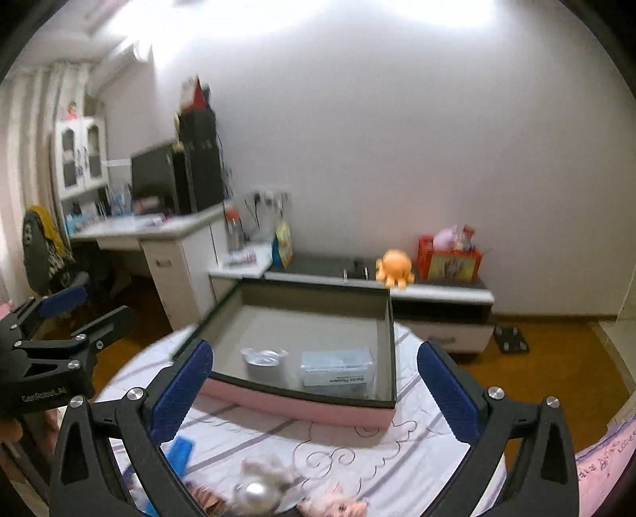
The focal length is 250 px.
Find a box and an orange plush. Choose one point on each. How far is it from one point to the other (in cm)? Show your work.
Box: pixel (460, 266), depth ≈ 106.2 cm
Orange plush: pixel (394, 266), depth ≈ 106.7 cm
Offset in the image plane ≈ 36.6 cm
Depth offset = 106.7 - 106.2 = 0.5 cm
Distance = sqrt(offset in the image plane^2 + depth offset^2) = sqrt(36.6^2 + 0.5^2) = 36.6 cm
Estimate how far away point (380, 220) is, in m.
1.27
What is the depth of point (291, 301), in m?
0.44
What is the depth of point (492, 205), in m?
1.07
